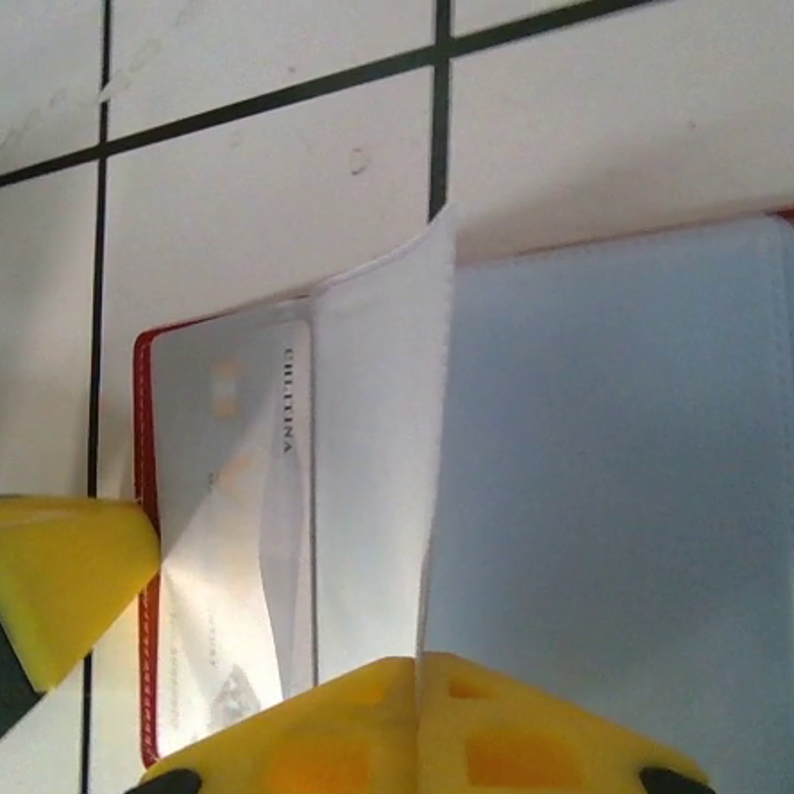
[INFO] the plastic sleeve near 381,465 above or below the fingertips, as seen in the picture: above
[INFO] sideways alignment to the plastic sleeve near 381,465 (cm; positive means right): -0.5
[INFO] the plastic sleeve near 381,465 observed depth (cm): 12.9
